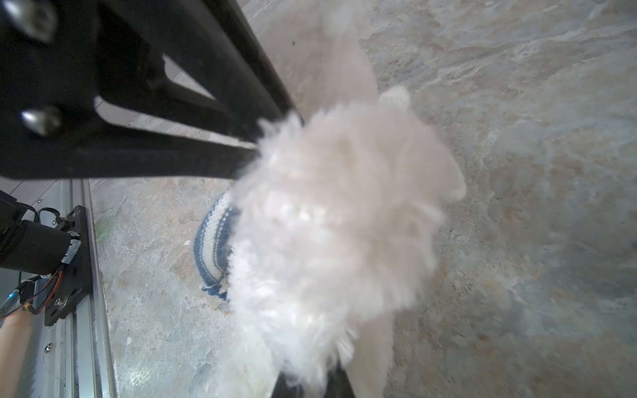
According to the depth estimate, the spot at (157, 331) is 9.2 inches from the camera.
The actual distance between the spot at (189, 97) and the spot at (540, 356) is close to 8.3 inches.
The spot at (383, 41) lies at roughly 10.9 inches from the camera.
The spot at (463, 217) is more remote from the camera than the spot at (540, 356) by 1.6 inches.
